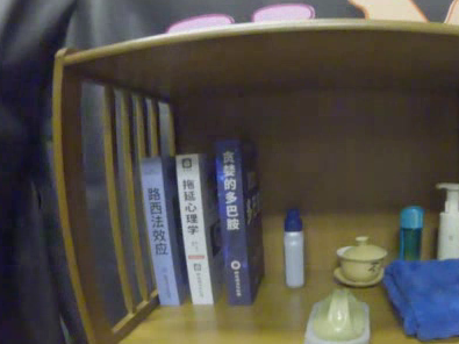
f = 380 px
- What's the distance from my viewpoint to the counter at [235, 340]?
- ~0.41 meters
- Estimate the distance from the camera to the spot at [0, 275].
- ~0.65 meters
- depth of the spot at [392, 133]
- ~0.63 meters
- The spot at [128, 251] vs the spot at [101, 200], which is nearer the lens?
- the spot at [128, 251]
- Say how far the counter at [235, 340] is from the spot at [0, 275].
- ~0.54 meters
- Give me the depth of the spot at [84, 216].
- ~0.40 meters
